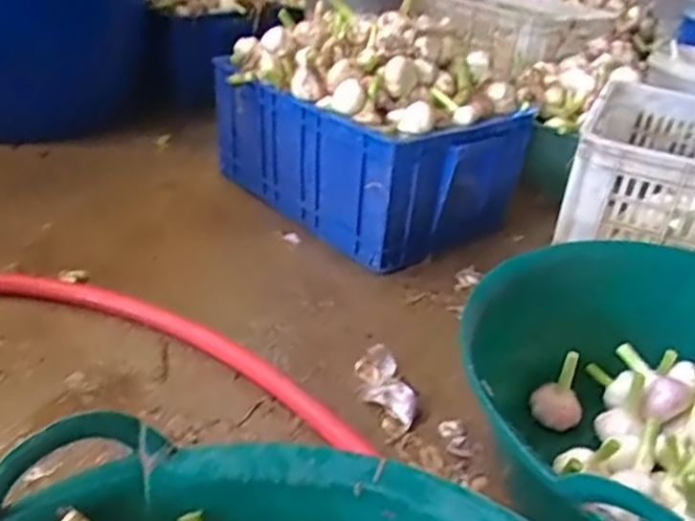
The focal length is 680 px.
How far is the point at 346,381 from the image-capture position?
0.882 metres

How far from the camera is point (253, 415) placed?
2.652 ft

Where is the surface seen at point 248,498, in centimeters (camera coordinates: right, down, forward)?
(-7.5, 18.0, 51.3)

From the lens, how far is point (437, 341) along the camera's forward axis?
97.7 centimetres

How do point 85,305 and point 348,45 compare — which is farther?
point 348,45

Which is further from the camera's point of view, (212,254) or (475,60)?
(212,254)

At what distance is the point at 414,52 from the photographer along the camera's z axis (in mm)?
1165

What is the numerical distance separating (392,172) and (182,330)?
0.396 meters

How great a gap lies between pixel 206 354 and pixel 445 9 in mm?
1518

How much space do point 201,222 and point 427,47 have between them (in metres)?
0.551

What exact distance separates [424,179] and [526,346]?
0.347m

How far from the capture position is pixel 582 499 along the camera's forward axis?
494 mm

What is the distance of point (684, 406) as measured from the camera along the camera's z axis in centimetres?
77.8

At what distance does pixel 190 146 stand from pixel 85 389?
2.917 ft

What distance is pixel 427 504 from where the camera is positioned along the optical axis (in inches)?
19.89

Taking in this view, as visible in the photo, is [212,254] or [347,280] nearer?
[347,280]

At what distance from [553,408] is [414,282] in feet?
1.171

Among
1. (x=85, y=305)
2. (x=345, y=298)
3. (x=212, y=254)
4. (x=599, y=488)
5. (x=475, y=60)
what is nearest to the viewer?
(x=599, y=488)

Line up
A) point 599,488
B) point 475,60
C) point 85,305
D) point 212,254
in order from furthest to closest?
1. point 212,254
2. point 475,60
3. point 85,305
4. point 599,488

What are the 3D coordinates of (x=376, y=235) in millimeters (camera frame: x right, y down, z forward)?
(48, -42, 1123)

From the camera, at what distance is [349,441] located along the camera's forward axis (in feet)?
2.544

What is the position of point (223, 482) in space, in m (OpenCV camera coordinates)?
(-0.093, 0.167, 0.510)

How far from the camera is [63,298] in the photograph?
0.934 metres
